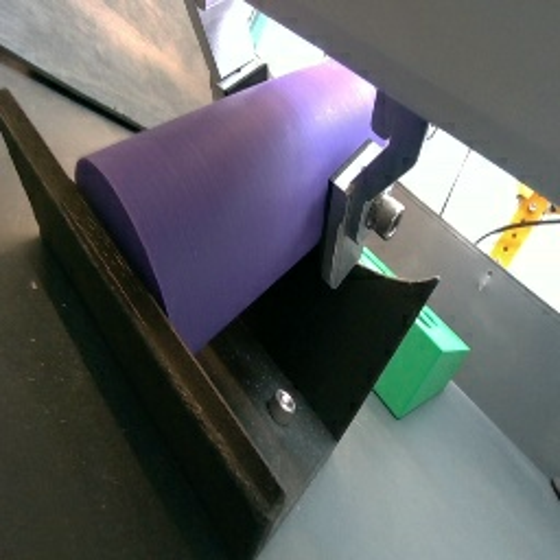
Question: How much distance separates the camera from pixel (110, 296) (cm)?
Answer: 8.5 centimetres.

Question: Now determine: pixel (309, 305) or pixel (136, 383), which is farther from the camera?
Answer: Pixel (309, 305).

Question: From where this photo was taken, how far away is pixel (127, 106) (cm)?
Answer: 32.6 centimetres.

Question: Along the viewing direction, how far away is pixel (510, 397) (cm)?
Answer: 47.3 centimetres.

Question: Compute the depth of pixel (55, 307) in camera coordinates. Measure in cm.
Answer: 11.0 centimetres.

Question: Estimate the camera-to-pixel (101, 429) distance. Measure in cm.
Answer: 9.0 centimetres.

